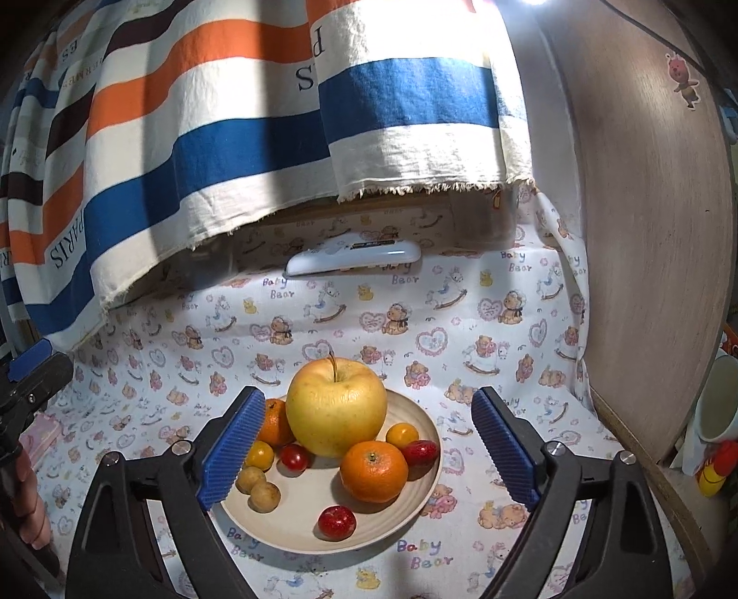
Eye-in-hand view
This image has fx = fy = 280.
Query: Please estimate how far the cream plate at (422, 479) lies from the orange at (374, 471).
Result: About 4.9 cm apart.
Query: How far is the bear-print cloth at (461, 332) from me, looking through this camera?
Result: About 30.4 cm from the camera.
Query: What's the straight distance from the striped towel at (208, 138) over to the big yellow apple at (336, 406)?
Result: About 26.4 cm, straight-line.
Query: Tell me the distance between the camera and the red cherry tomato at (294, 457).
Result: Somewhere near 21.0 cm.
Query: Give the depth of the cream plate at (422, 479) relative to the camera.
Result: The camera is 19.0 cm from the cream plate at (422, 479).
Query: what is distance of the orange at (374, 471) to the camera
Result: 17.0 cm from the camera.
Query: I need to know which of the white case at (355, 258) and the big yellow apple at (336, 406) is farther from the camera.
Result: The white case is more distant.
